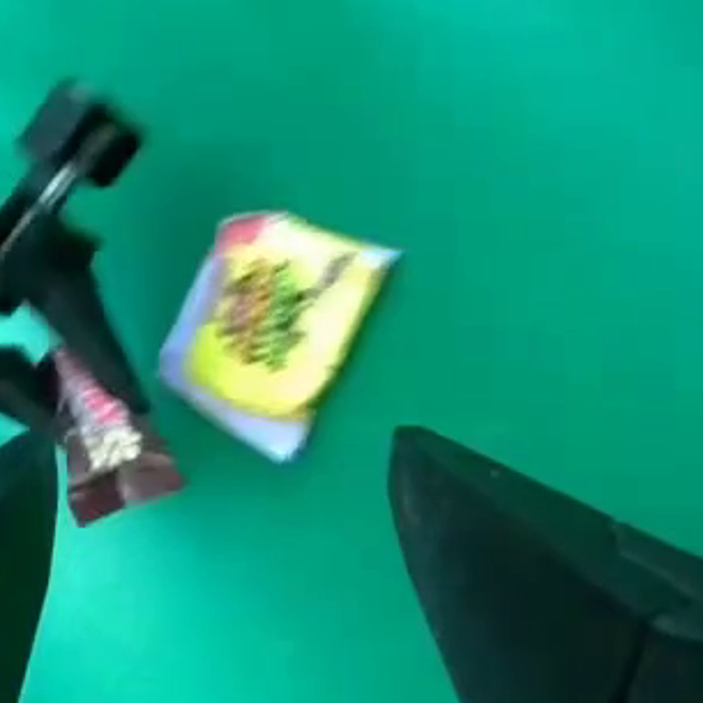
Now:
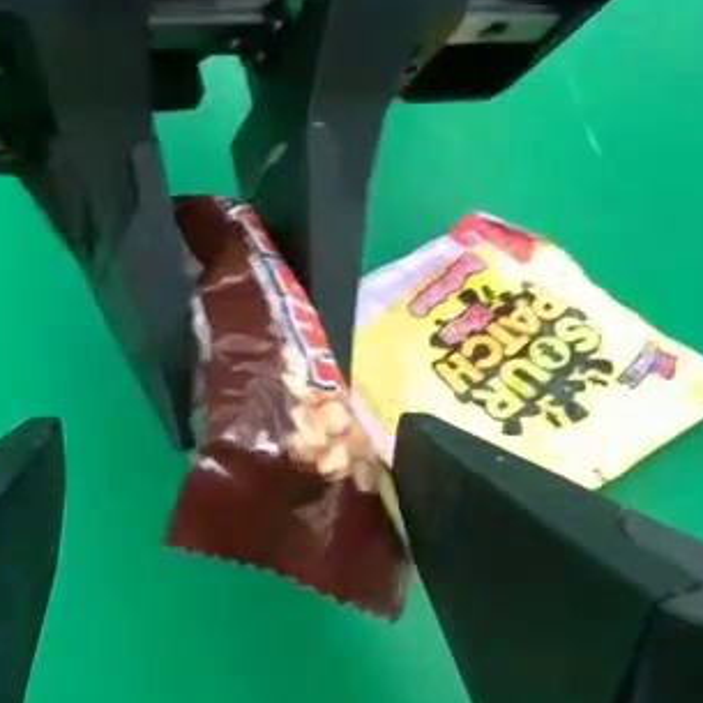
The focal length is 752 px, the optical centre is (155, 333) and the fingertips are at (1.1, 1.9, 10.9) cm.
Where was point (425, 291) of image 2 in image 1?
[209, 301]
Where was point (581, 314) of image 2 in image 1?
[290, 261]
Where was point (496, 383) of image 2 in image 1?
[259, 341]
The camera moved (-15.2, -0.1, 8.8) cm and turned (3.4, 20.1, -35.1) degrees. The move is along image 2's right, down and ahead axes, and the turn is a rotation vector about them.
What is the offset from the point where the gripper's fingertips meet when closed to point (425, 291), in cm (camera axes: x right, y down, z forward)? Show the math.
In image 1: (209, 301)
Lens distortion: small
Corrected for the turn = (209, 301) rotated by (-3.4, -20.1, 35.1) degrees = (-48, 300)
Disparity in x = -48 − 425 = -473 px
Pixels from centre = -48 − 155 = -203 px
Depth = (focal length × move right − pixels from centre × move ahead) ÷ disparity = (752 × (-15.2) − (-203) × 8.8) ÷ (-473) = (-11430.4 − (-1786.4)) ÷ (-473) = -9644 ÷ (-473) = 20.4 cm
Right of the camera = (x − centre x) × depth ÷ focal length = (425 − 155) × 20.4 ÷ 752 = 7.3 cm
Down from the camera = (y − centre y) × depth ÷ focal length = (291 − 333) × 20.4 ÷ 752 = -1.1 cm
Offset = (right, down, depth) − fingertips = (7.3, -1.1, 20.4) − (1.1, 1.9, 10.9) = (6.2, -3.0, 9.5) cm
Between the fingers? no
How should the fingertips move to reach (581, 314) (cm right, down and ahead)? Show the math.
In image 1: (290, 261)
Lens distortion: small
Corrected for the turn = (290, 261) rotated by (-3.4, -20.1, 35.1) degrees = (43, 315)
Disparity in x = 43 − 581 = -538 px
Pixels from centre = 43 − 155 = -112 px
Depth = (focal length × move right − pixels from centre × move ahead) ÷ disparity = (752 × (-15.2) − (-112) × 8.8) ÷ (-538) = (-11430.4 − (-985.6)) ÷ (-538) = -10444.8 ÷ (-538) = 19.4 cm
Right of the camera ≈ 11.2 cm
Down from the camera ≈ -0.5 cm
Offset = (right, down, depth) − fingertips = (11.2, -0.5, 19.4) − (1.1, 1.9, 10.9) = (10.1, -2.4, 8.5) cm
Between the fingers? no
